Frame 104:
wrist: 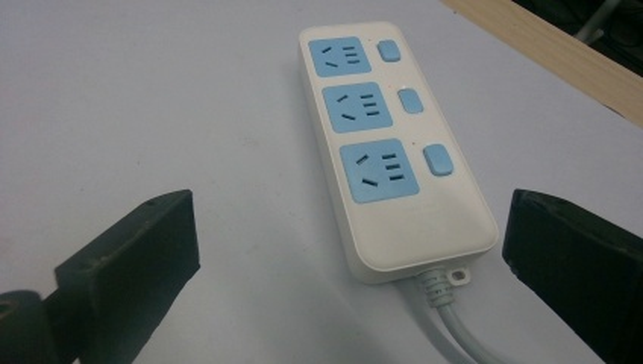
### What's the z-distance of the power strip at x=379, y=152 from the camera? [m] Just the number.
0.171

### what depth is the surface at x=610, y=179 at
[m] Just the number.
0.208

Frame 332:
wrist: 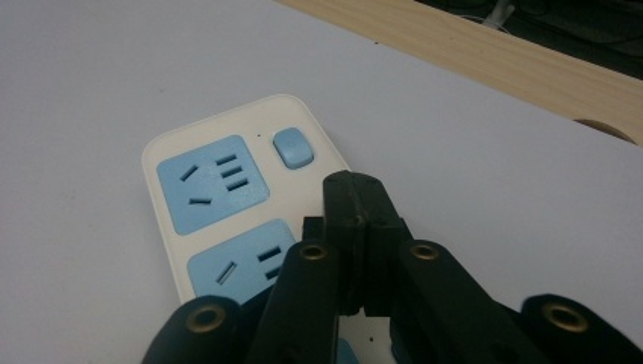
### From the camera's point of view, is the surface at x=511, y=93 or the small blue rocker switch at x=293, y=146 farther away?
surface at x=511, y=93

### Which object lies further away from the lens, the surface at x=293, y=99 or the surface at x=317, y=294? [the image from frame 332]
surface at x=293, y=99

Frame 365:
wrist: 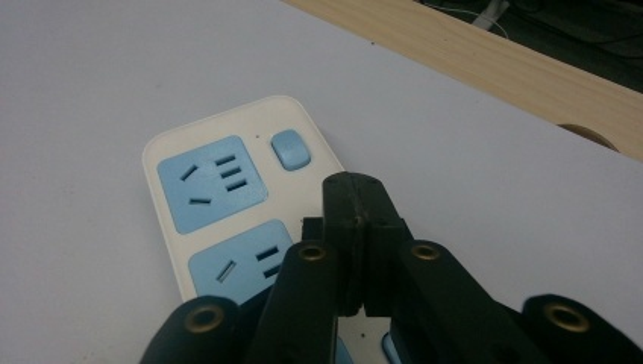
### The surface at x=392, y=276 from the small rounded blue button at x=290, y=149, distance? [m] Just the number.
0.071

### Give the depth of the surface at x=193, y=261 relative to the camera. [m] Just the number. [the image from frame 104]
0.089

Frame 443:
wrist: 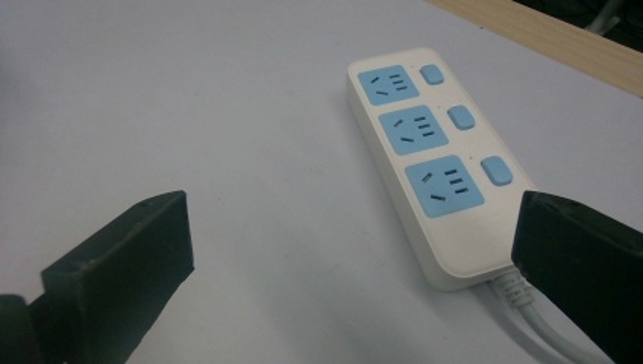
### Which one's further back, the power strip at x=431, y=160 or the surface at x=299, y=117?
surface at x=299, y=117

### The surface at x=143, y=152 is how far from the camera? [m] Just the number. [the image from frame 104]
0.196

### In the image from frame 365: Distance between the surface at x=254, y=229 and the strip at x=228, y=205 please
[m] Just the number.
0.014

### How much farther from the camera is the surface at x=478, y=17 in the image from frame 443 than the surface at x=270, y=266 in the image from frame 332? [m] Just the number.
0.248

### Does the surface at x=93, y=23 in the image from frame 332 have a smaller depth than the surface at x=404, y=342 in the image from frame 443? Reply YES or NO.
NO.

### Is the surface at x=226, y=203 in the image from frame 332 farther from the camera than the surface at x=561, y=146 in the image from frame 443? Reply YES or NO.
NO.

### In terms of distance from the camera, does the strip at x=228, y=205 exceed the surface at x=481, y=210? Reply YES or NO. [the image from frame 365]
NO.

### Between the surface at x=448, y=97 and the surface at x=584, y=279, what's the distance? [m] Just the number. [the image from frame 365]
0.113

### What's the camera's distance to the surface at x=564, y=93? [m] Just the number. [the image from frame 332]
0.225

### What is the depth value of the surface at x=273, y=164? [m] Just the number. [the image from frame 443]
0.228

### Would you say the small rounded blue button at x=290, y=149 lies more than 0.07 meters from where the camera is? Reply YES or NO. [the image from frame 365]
YES.

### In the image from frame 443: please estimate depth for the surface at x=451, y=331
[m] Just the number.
0.168

